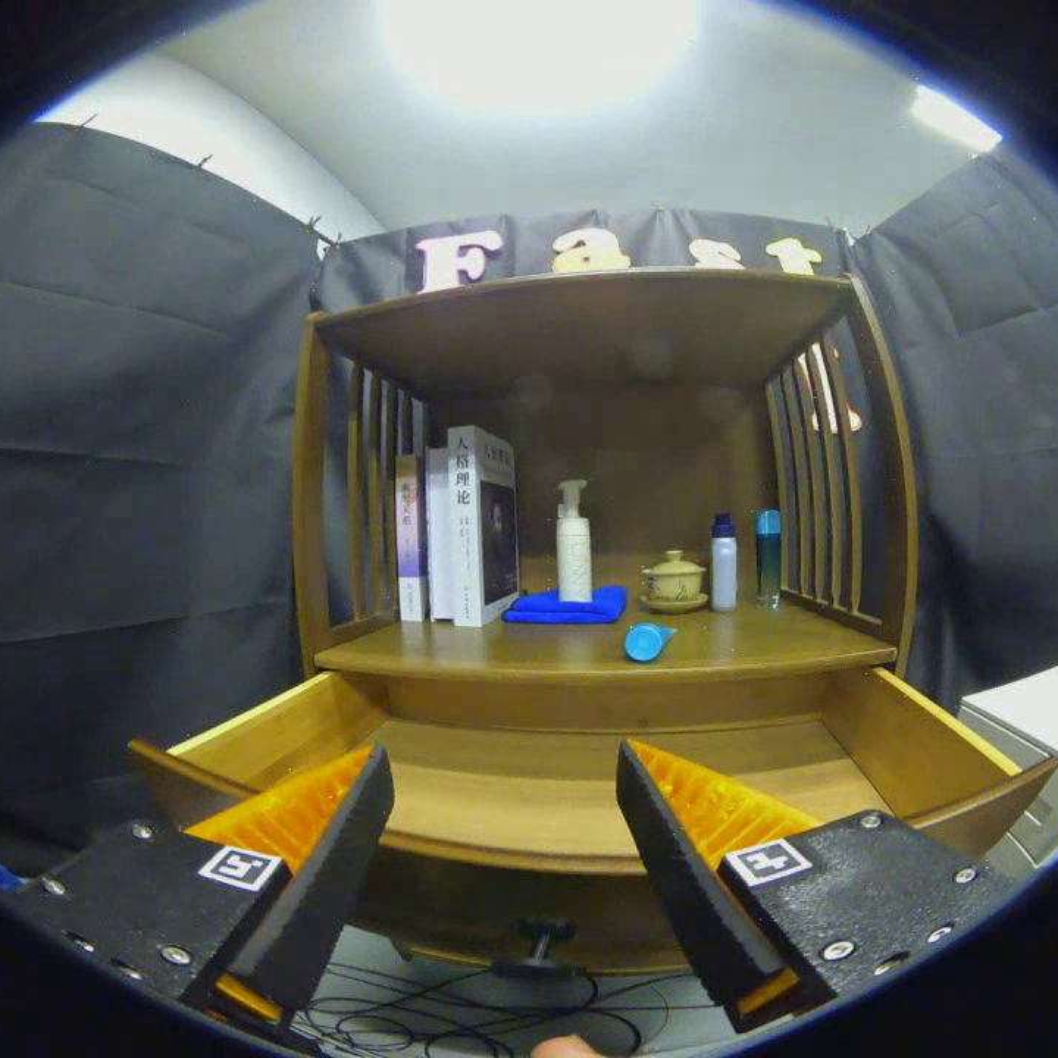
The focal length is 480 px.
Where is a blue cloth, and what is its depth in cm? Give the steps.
Location: (540, 607)
Endpoints: (510, 607), (626, 603)
Apparent span = sqrt((626 - 510)^2 + (607 - 603)^2) = 116 px
Physical span ≈ 14.5 cm
Depth = focal length * physical span / apparent span = 480 * 14.5 / 116 = 60.0 cm
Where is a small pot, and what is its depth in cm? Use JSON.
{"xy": [670, 578], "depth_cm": 57.6}
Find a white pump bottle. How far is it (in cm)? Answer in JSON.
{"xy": [573, 526], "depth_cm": 62.6}
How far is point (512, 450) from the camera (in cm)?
70.9
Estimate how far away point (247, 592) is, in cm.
99.4
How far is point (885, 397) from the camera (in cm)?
28.6
